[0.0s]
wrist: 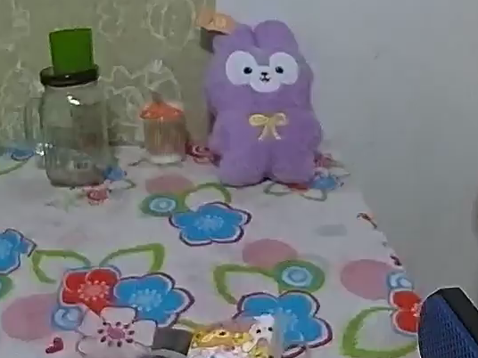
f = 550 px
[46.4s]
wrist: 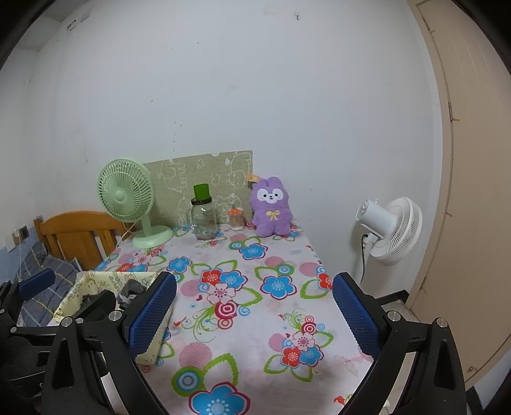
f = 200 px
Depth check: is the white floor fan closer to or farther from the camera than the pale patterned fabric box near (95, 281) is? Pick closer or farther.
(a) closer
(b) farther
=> b
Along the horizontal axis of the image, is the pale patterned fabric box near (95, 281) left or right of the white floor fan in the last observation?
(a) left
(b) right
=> a
